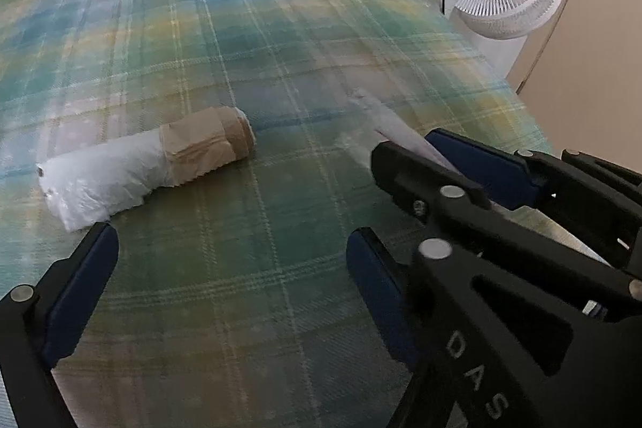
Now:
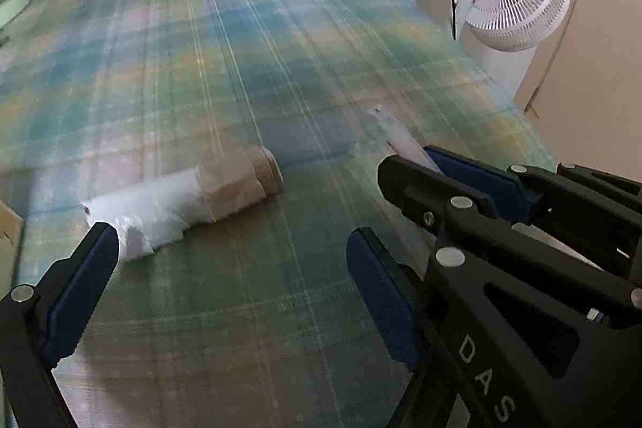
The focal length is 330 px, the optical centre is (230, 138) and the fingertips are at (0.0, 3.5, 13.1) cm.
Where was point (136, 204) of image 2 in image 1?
[94, 166]
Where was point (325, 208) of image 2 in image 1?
[301, 177]
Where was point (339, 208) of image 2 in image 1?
[317, 178]
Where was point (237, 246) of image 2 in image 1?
[202, 214]
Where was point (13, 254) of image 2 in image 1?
out of view
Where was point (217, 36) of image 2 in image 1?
out of view
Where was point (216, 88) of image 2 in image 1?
[189, 49]
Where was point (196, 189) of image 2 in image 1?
[158, 150]
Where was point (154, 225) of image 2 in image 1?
[112, 190]
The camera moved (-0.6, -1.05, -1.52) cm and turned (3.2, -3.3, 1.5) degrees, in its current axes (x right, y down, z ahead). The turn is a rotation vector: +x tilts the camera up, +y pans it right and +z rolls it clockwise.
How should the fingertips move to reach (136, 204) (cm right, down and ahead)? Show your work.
In image 1: (94, 166)
Lens distortion: too large to triangulate
Estimated depth ≈ 14.1 cm
Right of the camera ≈ -4.2 cm
Down from the camera ≈ 3.0 cm
Offset = (right, down, depth) - fingertips = (-4.2, 3.0, 14.1) - (0.0, 3.5, 13.1) = (-4.2, -0.5, 1.0) cm
Would the fingertips close on that exact spot? maybe
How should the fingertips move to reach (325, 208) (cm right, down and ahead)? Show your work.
In image 1: (301, 177)
Lens distortion: too large to triangulate
Estimated depth ≈ 15.4 cm
Right of the camera ≈ 4.6 cm
Down from the camera ≈ 3.4 cm
Offset = (right, down, depth) - fingertips = (4.6, 3.4, 15.4) - (0.0, 3.5, 13.1) = (4.6, -0.1, 2.3) cm
Would the fingertips close on that exact spot? no
